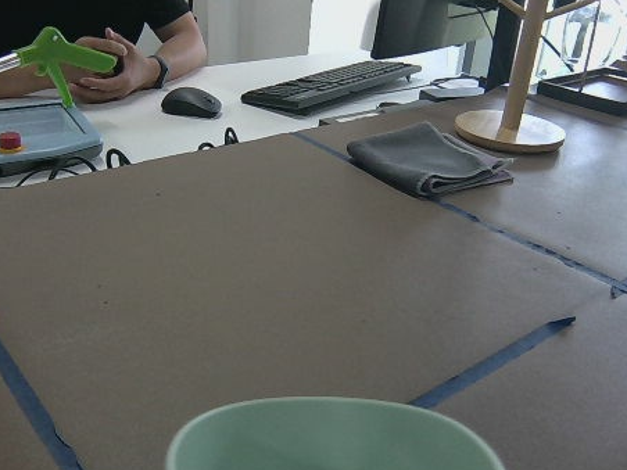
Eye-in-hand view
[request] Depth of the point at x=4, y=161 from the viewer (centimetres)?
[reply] about 80.7 centimetres
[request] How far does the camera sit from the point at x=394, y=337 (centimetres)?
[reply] about 40.9 centimetres
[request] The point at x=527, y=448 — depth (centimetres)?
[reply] about 33.2 centimetres
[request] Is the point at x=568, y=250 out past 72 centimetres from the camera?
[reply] nope
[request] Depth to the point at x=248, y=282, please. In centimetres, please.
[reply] about 45.6 centimetres
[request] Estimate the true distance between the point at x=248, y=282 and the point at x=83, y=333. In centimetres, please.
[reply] about 12.0 centimetres
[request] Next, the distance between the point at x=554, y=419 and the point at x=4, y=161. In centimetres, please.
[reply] about 72.0 centimetres
